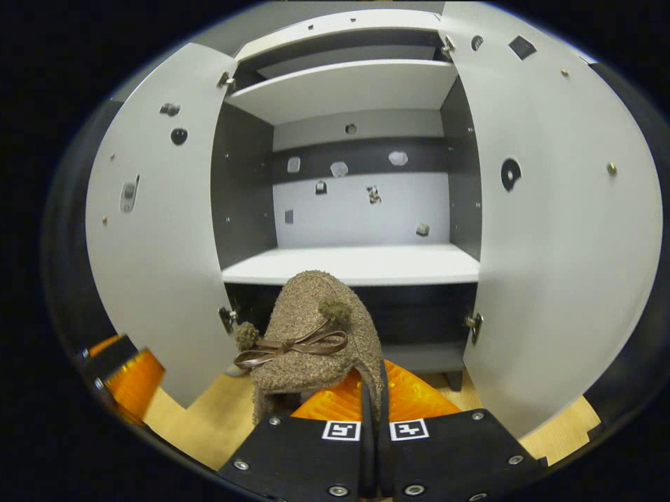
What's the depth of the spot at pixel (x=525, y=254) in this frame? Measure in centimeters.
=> 17.3
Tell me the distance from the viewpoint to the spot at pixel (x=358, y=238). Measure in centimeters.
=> 63.7
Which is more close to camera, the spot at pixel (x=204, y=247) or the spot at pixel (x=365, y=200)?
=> spot at pixel (x=204, y=247)
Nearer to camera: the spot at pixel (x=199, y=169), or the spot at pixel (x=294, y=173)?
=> spot at pixel (x=199, y=169)
